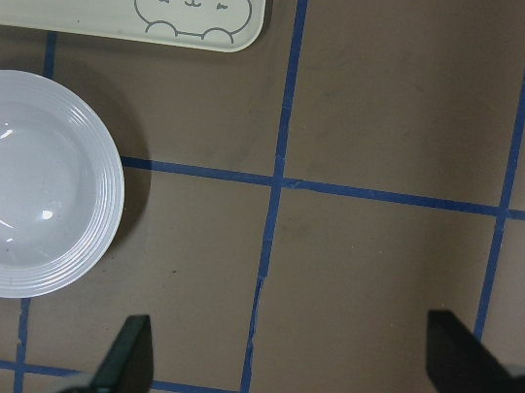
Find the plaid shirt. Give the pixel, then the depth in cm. The camera can't see the plaid shirt from here.
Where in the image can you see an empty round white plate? [22, 181]
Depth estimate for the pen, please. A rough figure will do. The camera can't see the pen from here.
